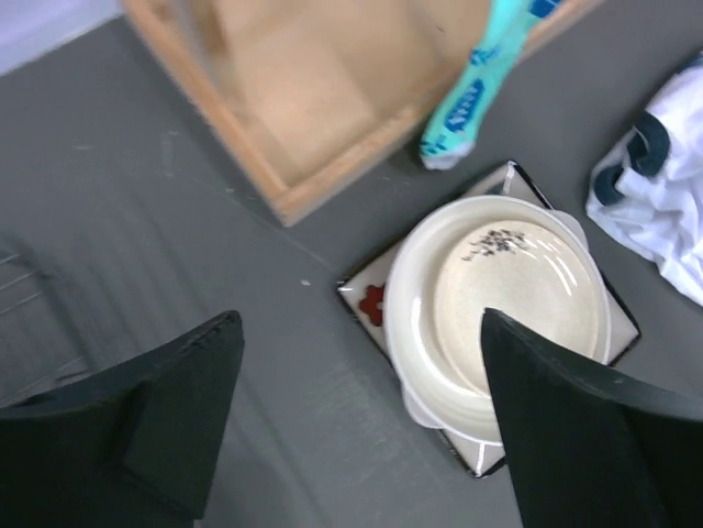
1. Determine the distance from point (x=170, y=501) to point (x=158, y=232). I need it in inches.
12.5
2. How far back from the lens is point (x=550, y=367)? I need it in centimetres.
9.2
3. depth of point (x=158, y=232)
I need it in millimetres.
372
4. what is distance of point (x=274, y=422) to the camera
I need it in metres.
0.366
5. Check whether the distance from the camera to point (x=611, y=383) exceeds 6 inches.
nope
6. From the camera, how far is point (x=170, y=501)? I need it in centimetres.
9.4
